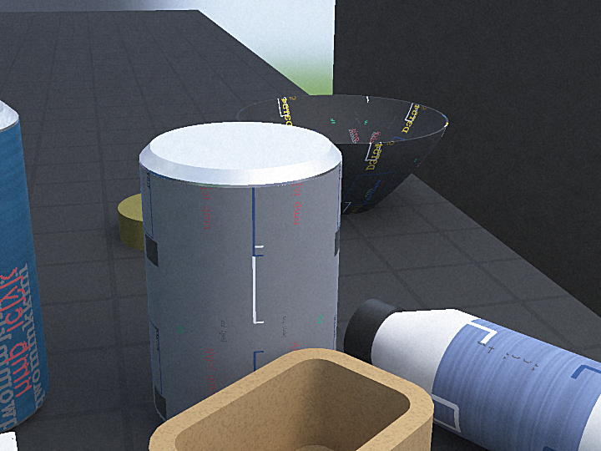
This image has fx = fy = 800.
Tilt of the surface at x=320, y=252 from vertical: 0°
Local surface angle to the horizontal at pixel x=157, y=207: 90°
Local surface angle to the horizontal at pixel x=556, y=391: 38°
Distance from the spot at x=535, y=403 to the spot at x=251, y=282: 0.104 metres
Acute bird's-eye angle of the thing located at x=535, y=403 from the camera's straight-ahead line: 48°
